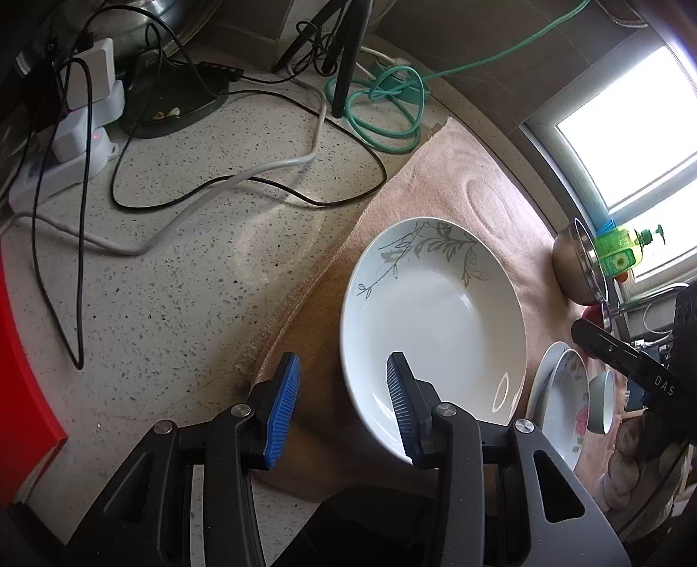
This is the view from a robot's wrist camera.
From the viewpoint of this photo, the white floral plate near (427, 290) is 0.201m away.
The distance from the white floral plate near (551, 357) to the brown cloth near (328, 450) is 0.244m.
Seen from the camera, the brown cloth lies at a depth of 0.155m.
